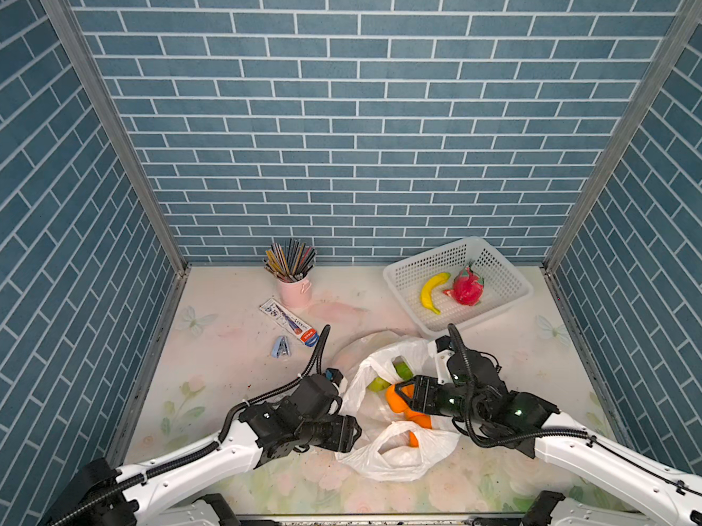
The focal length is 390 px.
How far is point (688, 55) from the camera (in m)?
0.774
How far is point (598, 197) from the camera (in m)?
1.050
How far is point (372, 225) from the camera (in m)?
1.166
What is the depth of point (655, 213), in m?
0.850
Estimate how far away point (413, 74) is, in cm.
83.6
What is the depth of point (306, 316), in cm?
111.2
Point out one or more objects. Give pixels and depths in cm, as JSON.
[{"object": "coloured pencils bunch", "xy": [292, 260], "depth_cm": 107.4}, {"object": "pink pencil cup", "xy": [295, 295], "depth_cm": 109.1}]
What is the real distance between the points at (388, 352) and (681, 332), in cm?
58.8
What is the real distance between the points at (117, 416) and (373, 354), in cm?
65.7
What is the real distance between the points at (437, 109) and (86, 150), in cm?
77.4
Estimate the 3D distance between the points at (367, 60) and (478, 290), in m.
0.629
